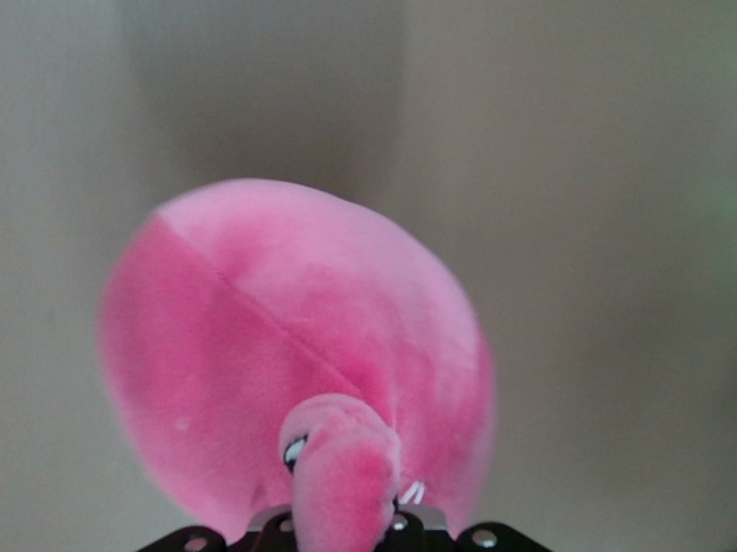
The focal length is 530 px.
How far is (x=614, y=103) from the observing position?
429 mm

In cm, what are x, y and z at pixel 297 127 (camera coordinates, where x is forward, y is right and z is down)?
(35.7, -4.7, -9.9)

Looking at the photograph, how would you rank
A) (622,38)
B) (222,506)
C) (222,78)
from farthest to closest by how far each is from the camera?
1. (622,38)
2. (222,78)
3. (222,506)

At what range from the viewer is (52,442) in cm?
38.8

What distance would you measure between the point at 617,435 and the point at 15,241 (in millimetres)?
619

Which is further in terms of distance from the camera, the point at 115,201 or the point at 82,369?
the point at 82,369

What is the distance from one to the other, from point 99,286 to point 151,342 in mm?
178

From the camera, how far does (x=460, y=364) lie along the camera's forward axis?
19.9 centimetres

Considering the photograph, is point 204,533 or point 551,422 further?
point 551,422

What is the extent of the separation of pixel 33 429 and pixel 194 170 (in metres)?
0.220

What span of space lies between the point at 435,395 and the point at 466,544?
88 millimetres

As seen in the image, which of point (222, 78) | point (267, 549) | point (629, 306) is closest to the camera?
point (267, 549)

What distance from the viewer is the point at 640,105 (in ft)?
1.437

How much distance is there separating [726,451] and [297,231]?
0.780 metres

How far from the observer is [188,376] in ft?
0.668

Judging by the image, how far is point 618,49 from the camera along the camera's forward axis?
1.347 ft

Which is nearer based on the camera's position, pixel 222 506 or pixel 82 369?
pixel 222 506

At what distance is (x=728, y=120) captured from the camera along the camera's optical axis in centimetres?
47.6

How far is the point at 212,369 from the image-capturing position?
0.202m

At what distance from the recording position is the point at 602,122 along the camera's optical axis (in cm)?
43.3

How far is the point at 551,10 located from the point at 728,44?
18.6 centimetres

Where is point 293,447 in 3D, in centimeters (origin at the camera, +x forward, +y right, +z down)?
(15.8, -2.2, 5.1)

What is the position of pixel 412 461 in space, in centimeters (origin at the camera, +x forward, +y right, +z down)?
(17.8, 1.5, 6.3)
